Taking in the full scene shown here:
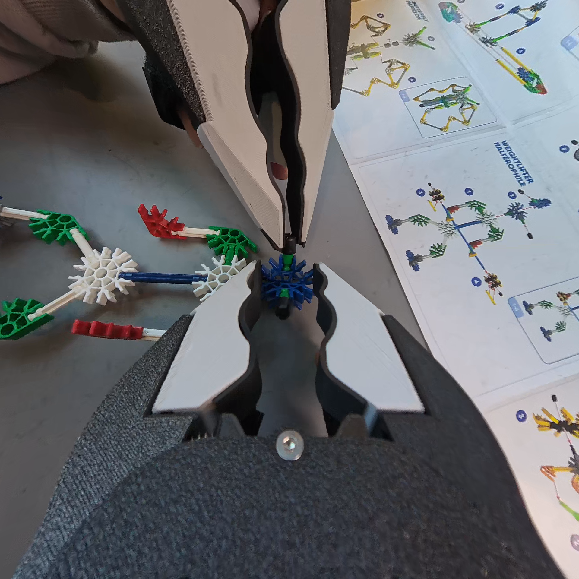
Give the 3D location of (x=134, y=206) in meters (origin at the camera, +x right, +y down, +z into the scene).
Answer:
(-0.115, -0.062, 0.181)

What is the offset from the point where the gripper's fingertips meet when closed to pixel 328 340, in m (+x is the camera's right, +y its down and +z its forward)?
(0.013, 0.032, -0.068)

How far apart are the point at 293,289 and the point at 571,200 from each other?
0.227 metres

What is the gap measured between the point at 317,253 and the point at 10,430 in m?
0.210

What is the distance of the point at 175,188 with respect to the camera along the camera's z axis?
0.186m

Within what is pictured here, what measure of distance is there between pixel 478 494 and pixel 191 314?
0.095 m

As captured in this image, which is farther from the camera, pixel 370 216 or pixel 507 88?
pixel 507 88

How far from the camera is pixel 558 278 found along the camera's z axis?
0.170 m

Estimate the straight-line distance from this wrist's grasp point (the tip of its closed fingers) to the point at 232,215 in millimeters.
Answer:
64

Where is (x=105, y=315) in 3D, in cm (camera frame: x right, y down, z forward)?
(-12.0, 1.7, 15.8)

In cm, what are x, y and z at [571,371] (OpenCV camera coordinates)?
(17.7, 5.1, 15.2)

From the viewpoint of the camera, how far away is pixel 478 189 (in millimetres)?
190

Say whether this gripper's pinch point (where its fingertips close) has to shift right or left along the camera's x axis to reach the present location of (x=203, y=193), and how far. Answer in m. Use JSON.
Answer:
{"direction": "left", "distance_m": 0.065}

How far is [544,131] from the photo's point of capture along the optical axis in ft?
0.657

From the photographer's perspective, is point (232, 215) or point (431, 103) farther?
point (431, 103)

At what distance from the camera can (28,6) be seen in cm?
15.6

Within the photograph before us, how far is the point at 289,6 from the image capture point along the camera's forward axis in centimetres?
9.4

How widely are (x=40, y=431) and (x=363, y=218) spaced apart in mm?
242

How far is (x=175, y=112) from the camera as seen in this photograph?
0.111 metres

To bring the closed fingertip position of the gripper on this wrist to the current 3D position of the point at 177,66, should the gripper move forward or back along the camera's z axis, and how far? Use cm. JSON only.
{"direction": "back", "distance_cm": 6.9}

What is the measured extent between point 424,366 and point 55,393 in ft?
0.646

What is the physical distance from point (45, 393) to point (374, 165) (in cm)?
27.2

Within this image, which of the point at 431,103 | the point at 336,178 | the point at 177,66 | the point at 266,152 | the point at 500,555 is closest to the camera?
the point at 500,555

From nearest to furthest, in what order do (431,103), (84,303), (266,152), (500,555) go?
(500,555), (266,152), (84,303), (431,103)

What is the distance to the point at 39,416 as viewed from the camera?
0.141 meters

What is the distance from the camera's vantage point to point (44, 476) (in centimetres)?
13.2

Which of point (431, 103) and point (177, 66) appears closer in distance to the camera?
point (177, 66)
